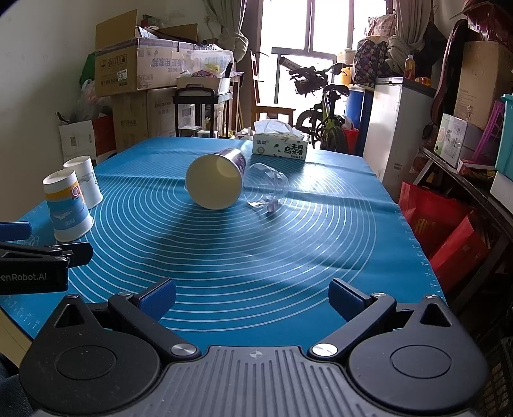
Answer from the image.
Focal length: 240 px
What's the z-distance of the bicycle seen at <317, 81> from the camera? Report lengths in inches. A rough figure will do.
The bicycle seen at <317, 81> sits about 52 in away.
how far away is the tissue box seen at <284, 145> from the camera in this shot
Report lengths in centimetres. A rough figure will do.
Approximately 53 cm.
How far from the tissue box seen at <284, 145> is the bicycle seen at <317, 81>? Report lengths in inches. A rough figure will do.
Roughly 45 in in a straight line.
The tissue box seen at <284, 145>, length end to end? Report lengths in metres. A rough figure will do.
Maybe 0.13 m.
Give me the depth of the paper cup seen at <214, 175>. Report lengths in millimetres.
About 311 mm.
